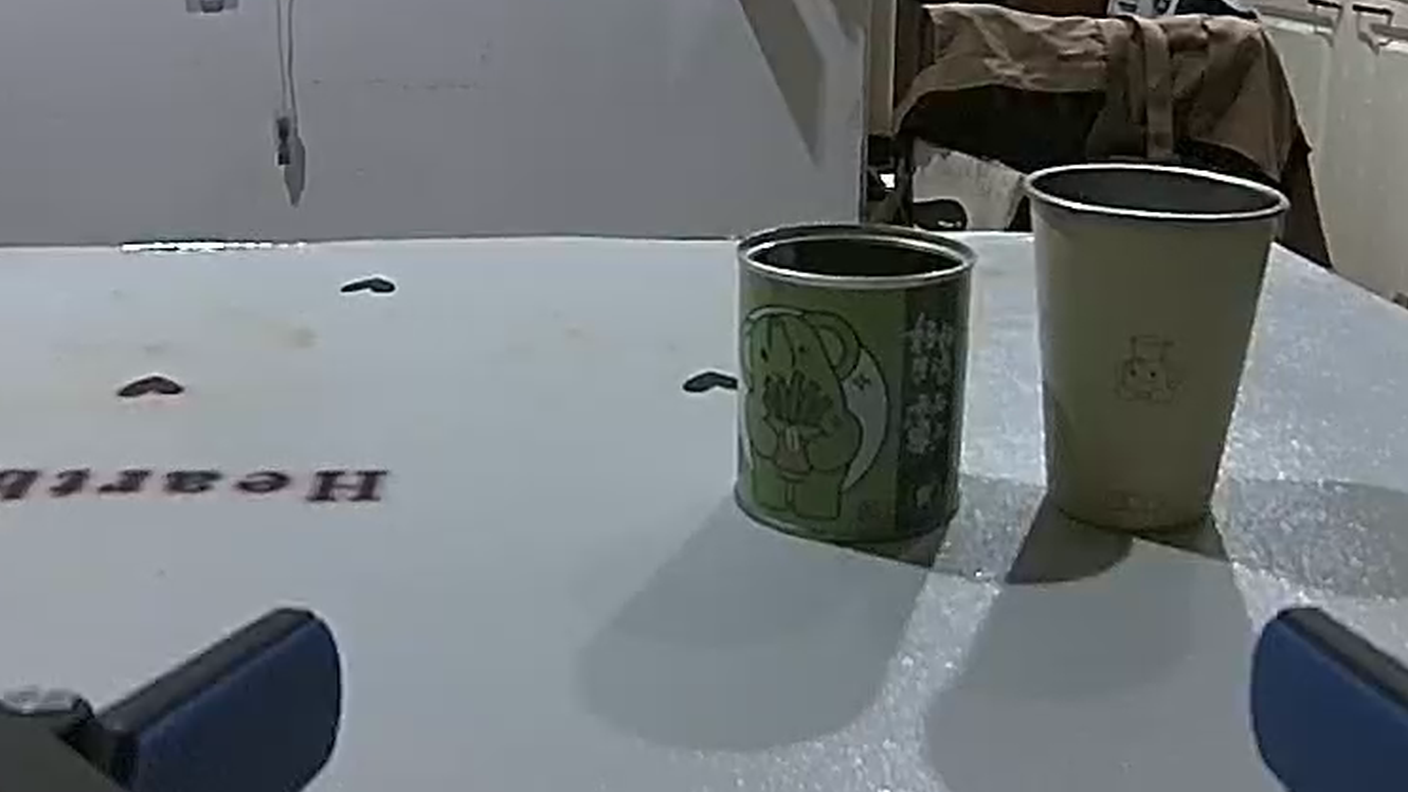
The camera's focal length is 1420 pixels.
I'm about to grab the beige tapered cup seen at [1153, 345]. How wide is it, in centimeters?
Around 7 cm, I'd say.
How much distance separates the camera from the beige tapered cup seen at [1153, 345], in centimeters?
41 cm or so.
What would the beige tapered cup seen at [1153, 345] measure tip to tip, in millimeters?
About 122 mm.
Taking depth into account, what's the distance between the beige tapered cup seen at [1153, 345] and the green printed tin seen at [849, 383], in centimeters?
Estimated: 9 cm.
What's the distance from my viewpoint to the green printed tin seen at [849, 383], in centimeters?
Its depth is about 41 cm.
